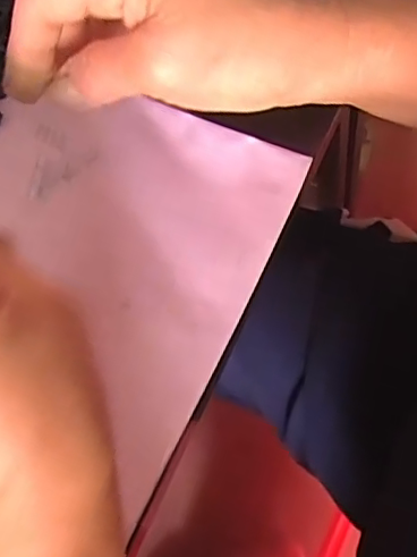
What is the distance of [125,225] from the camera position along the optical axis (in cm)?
30.0

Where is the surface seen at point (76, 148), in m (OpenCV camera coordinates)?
(-0.064, -0.064, 0.319)

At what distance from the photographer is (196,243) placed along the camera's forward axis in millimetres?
292

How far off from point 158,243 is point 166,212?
0.015 m

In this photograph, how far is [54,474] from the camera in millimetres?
192

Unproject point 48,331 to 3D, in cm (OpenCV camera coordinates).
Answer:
(-4.7, 1.5, 20.4)

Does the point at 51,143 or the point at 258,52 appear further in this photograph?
the point at 51,143

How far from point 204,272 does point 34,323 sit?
99 millimetres

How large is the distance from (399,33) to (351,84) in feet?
0.091

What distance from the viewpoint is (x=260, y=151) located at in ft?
0.991

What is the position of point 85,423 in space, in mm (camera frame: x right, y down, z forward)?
(-35, 41, 201)

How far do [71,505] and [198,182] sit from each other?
0.512ft

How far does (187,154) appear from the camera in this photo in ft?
1.010

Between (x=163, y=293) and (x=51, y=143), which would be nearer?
(x=163, y=293)

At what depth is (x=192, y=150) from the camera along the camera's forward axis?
1.010 feet

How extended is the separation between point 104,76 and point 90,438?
0.430ft

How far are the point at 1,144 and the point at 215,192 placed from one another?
0.112 metres

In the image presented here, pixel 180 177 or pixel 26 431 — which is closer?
pixel 26 431

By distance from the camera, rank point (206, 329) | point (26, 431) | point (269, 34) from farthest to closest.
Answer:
point (206, 329) > point (269, 34) > point (26, 431)

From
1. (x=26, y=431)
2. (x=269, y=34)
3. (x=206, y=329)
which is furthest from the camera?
(x=206, y=329)

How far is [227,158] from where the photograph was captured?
0.305 metres

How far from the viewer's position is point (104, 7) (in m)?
0.233

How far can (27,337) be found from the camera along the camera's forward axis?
19.8 cm
